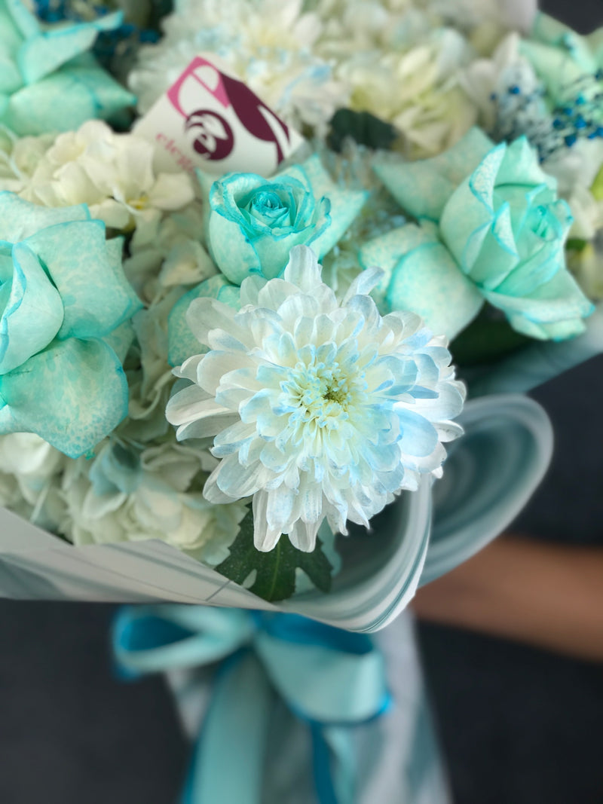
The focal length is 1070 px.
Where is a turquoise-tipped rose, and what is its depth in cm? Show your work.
Pixel: (479, 241)
Edge pixels: (378, 166), (583, 325)
Size in the image = √((583 − 378)² + (325 − 166)²) = 259 px
True size ≈ 9.7 cm
Depth = focal length × true size / size in the image = 1070 × 9.7 / 259 = 40.1 cm
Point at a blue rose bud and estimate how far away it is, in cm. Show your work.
Pixel: (276, 218)
Edge pixels: (209, 240), (362, 192)
Size in the image = √((362 − 209)² + (240 − 192)²) = 160 px
True size ≈ 5.4 cm
Depth = focal length × true size / size in the image = 1070 × 5.4 / 160 = 36.1 cm
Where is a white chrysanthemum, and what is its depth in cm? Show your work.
Pixel: (313, 400)
Edge pixels: (193, 357), (444, 451)
Size in the image = √((444 − 193)² + (451 − 357)²) = 268 px
True size ≈ 8.5 cm
Depth = focal length × true size / size in the image = 1070 × 8.5 / 268 = 33.9 cm
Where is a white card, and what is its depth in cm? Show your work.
Pixel: (215, 125)
Edge pixels: (149, 109), (299, 145)
Size in the image = √((299 − 149)² + (145 − 109)²) = 154 px
True size ≈ 5.9 cm
Depth = focal length × true size / size in the image = 1070 × 5.9 / 154 = 41.0 cm
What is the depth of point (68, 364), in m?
0.362
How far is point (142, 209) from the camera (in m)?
0.412
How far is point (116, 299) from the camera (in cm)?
36.1
